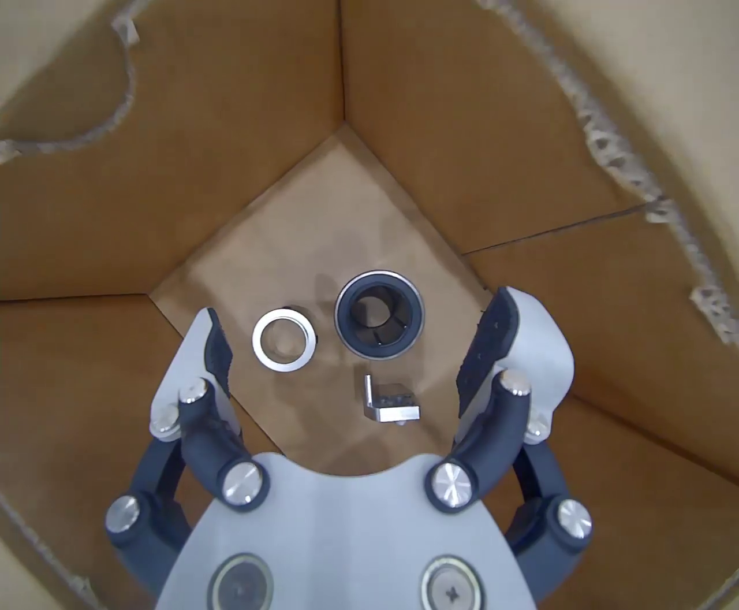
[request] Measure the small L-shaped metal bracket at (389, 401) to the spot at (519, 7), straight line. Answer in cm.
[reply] Going straight from the small L-shaped metal bracket at (389, 401) to the spot at (519, 7) covers 21.7 centimeters.
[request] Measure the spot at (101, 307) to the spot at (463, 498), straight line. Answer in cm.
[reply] Going straight from the spot at (101, 307) to the spot at (463, 498) covers 23.3 centimeters.
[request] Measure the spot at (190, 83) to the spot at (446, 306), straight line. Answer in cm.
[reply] Going straight from the spot at (190, 83) to the spot at (446, 306) covers 20.3 centimeters.
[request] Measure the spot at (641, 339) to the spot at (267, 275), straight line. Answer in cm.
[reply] Going straight from the spot at (641, 339) to the spot at (267, 275) covers 22.5 centimeters.
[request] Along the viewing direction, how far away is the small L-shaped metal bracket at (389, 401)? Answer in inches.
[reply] From where the picture was taken, the small L-shaped metal bracket at (389, 401) is about 8.3 inches away.
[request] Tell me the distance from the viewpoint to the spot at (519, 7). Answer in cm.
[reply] From the lens, the spot at (519, 7) is about 6.2 centimeters away.
